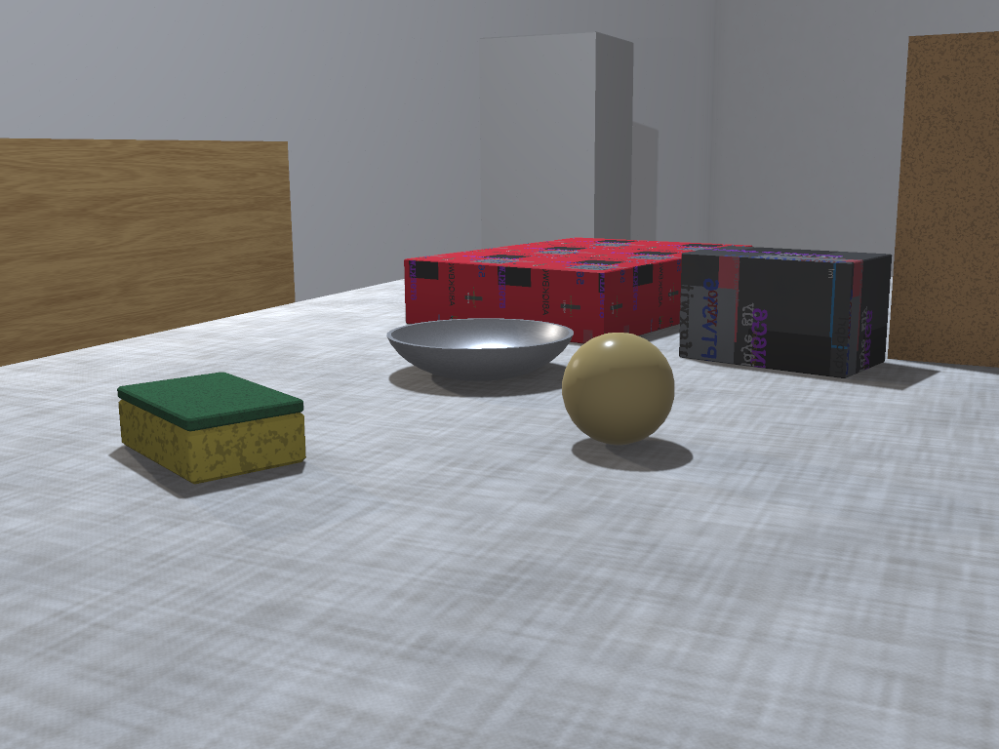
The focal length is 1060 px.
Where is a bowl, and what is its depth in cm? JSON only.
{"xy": [480, 336], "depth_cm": 76.8}
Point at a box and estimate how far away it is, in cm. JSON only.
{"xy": [785, 308], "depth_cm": 70.8}
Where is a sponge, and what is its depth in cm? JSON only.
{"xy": [212, 425], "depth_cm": 47.9}
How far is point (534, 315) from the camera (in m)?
0.848
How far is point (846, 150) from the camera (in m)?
4.559
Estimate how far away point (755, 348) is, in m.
0.727
